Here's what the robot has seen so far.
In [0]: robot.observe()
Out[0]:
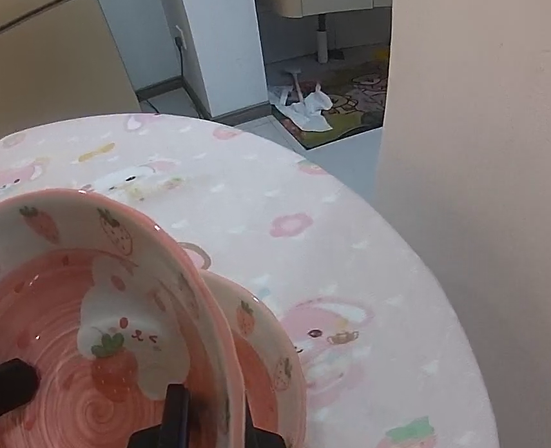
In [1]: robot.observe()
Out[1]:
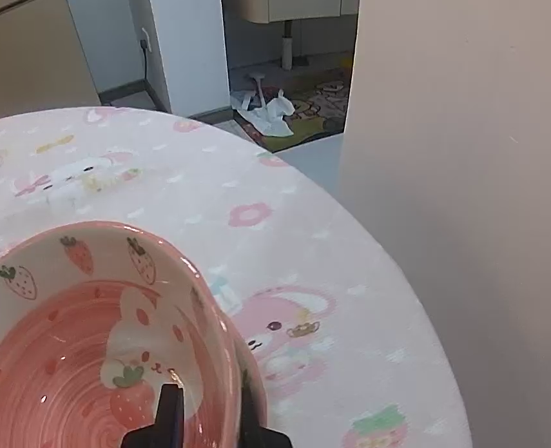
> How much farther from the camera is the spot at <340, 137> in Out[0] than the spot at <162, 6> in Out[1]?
14.0 inches.
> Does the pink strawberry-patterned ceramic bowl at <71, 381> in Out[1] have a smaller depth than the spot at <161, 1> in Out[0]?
Yes.
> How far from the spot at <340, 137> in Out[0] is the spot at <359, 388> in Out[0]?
About 54.4 inches.
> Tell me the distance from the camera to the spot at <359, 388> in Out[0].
About 7.2 inches.
